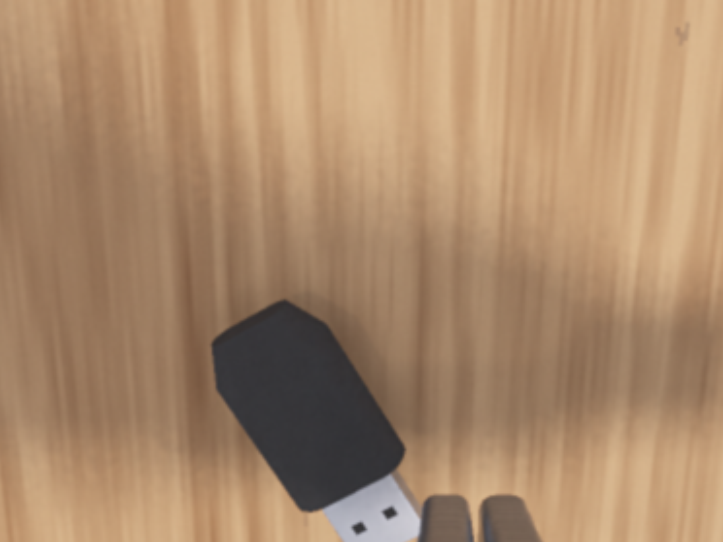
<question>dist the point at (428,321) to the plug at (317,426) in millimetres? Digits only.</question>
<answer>22</answer>
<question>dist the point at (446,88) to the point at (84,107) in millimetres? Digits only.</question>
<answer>49</answer>
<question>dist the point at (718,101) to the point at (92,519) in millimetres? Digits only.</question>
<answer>112</answer>
